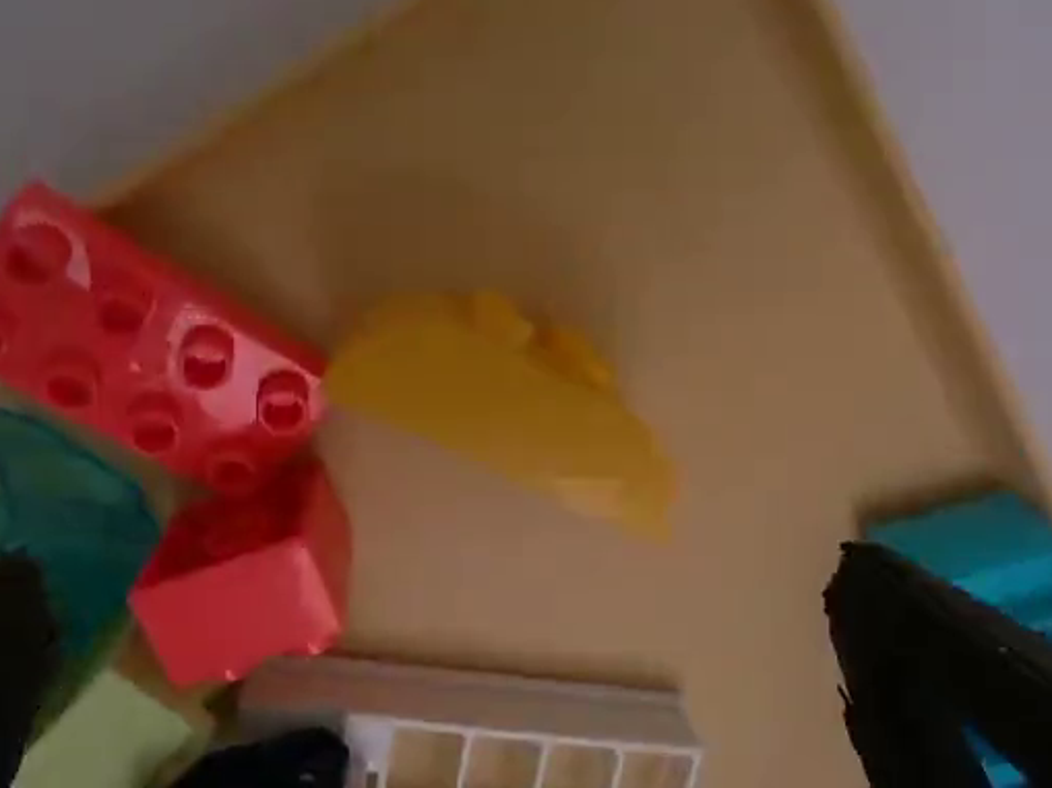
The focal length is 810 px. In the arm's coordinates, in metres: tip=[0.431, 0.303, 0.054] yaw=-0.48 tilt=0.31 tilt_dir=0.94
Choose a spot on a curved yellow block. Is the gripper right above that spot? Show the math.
Curved yellow block: at (497, 400)
Where the gripper would land: (433, 468)
Error right in the image ≈ 0.011 m
Error up in the image ≈ 0.011 m
Image right, in the arm's axes = (cos(yaw), sin(yaw)) = (cos(-0.48), sin(-0.48)) = (0.887, -0.462)
Image up, in the arm's axes = (-sin(yaw), cos(yaw)) = (0.462, 0.887)
Move = error right × image right + error up × image up = 0.011 × (0.887, -0.462) + 0.011 × (0.462, 0.887) = (0.015, 0.005) m
New position = tip + move = (0.431, 0.303) + (0.015, 0.005) = (0.446, 0.308) m
Distance to move = √(0.015² + 0.005²) = 0.016 m
Lined up (within 0.02 m)? 0.016 < 0.02, so yes
